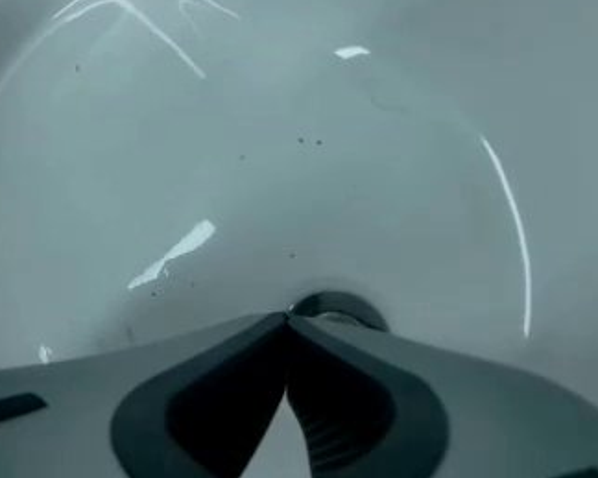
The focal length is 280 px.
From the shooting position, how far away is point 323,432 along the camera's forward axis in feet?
0.306

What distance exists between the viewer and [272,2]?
0.550ft

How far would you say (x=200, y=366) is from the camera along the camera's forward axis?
7.5 cm

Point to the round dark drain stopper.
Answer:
(334, 310)

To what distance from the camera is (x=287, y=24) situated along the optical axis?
0.550ft
